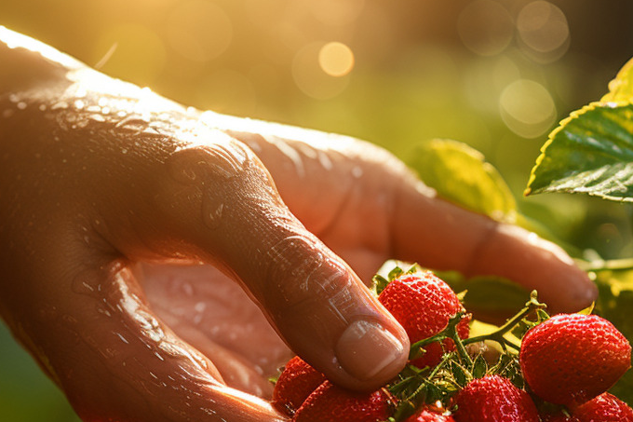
Question: Give me the width of the red strawberry at 573,358, please.
Answer: approximately 2.1 cm

